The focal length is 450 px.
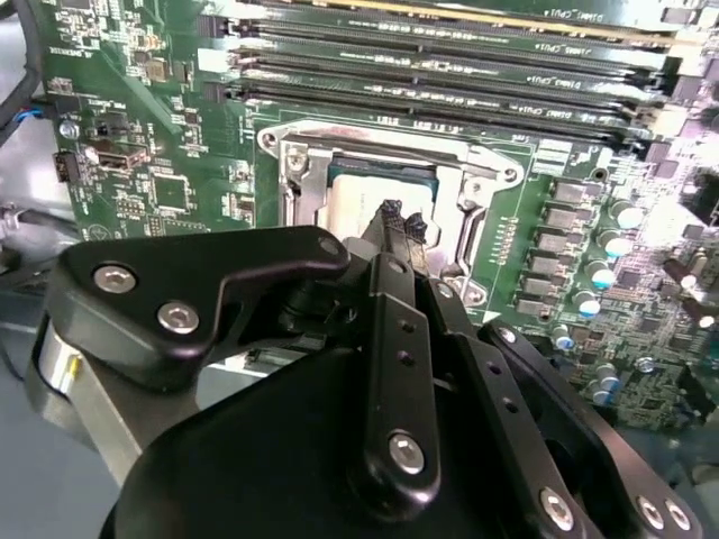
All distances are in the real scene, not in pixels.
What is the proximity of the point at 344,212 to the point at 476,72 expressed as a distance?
0.228 feet

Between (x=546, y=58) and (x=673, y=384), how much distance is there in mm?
160

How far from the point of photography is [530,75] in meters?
0.15

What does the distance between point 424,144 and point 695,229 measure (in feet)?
0.35

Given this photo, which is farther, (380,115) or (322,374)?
(380,115)

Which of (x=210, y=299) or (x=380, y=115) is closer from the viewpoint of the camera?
(x=210, y=299)

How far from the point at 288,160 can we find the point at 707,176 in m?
0.15

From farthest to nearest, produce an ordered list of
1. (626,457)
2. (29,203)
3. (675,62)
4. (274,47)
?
(29,203) → (274,47) → (675,62) → (626,457)

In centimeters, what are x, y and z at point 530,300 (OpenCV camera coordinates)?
(7.3, 1.4, 18.7)

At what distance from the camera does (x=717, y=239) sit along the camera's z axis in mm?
168

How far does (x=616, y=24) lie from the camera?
5.47 inches

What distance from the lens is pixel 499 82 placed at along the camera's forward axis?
15.2 cm

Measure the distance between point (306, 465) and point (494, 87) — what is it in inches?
5.46

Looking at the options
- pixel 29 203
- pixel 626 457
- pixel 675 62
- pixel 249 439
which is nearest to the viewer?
pixel 249 439

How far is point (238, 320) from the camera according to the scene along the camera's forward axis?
0.313ft

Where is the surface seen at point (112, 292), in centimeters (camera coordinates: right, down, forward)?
(-3.9, 0.4, 7.0)

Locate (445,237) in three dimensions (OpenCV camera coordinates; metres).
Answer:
(0.035, -0.012, 0.179)

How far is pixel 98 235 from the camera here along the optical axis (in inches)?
8.38

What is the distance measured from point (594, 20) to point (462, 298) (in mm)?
110

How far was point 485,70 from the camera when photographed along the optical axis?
151 millimetres

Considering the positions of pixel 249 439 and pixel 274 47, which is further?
pixel 274 47

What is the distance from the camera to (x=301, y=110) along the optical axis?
0.17m

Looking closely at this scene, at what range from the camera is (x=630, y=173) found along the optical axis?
16.1 centimetres
